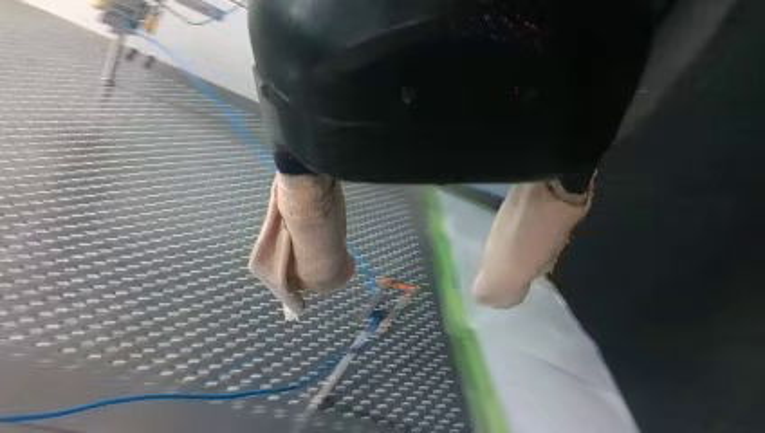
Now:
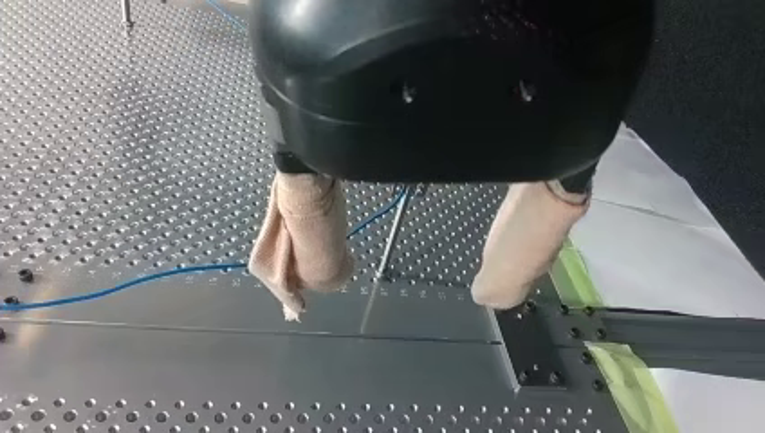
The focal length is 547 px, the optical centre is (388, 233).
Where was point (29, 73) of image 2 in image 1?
out of view
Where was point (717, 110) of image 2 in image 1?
[629, 291]
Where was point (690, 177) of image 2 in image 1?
[598, 344]
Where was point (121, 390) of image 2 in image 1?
out of view
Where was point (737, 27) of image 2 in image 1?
[655, 224]
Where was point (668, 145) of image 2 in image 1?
[582, 309]
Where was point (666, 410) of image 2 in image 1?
out of view
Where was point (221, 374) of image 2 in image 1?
out of view
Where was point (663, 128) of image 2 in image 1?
[580, 293]
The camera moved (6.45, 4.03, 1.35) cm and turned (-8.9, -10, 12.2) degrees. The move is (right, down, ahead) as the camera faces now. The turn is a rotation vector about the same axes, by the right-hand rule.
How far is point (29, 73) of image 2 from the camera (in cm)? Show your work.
Match in image 1: out of view, so can't triangulate
Depth by eye ≈ 67.8 cm
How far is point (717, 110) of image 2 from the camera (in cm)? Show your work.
Match in image 1: (629, 291)
Lens distortion: small
Without the rotation = (629, 291) rotated by (8.9, 10, -12.2) degrees = (753, 139)
Disparity in x = 753 − 717 = 36 px
Pixels from centre = 753 − 388 = 365 px
Depth = (focal length × move right − pixels from centre × move ahead) ÷ disparity = (547 × 6.45 − 365 × 1.35) ÷ 36 = (3528.15 − 492.75) ÷ 36 = 3035.4 ÷ 36 = 84.3 cm
